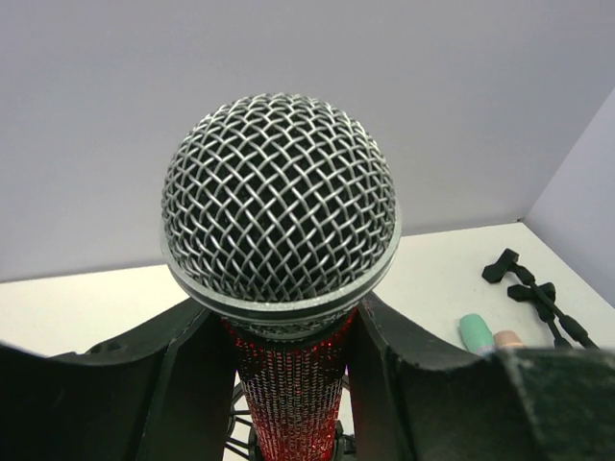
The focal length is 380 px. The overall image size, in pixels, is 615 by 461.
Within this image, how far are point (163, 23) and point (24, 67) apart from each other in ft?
0.52

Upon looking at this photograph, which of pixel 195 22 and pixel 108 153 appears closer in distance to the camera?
pixel 195 22

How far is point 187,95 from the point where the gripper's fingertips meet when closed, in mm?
420

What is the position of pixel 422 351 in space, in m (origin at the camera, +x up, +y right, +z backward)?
(-0.025, 0.025, -0.082)

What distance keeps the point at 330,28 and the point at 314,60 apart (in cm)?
4.4

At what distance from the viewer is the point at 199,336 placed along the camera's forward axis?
0.302 ft

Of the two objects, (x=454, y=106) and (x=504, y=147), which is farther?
(x=504, y=147)

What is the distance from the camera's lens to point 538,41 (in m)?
0.61

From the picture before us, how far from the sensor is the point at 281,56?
1.616 feet

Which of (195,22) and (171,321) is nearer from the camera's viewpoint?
(171,321)

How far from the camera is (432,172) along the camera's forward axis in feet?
2.43

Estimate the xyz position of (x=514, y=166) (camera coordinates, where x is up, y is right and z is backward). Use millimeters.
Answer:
(147, 451, -808)

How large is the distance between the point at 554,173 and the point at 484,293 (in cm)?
37.7

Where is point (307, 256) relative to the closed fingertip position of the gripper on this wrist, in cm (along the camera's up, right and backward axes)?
(1.2, 0.5, 6.9)

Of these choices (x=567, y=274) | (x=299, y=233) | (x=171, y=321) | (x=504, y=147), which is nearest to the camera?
(x=299, y=233)

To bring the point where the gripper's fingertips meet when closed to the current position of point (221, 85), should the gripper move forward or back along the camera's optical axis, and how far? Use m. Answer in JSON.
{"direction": "forward", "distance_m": 0.345}

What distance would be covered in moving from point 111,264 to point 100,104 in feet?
0.95

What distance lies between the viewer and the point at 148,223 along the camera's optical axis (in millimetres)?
609

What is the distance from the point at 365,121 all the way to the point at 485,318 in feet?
1.35

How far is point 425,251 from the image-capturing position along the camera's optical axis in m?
0.80

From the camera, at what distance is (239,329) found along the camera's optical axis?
0.284 ft

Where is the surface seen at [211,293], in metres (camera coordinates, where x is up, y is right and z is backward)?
(-0.013, -0.021, -0.085)

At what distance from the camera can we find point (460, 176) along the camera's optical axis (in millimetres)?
773

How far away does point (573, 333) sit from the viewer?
2.044 feet

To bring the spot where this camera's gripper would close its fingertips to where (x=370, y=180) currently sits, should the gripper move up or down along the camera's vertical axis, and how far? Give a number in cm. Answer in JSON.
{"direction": "up", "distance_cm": 3.0}

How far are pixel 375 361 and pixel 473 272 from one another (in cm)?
81.2

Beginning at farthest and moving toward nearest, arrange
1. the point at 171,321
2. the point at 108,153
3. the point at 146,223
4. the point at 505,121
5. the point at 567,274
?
1. the point at 567,274
2. the point at 505,121
3. the point at 146,223
4. the point at 108,153
5. the point at 171,321
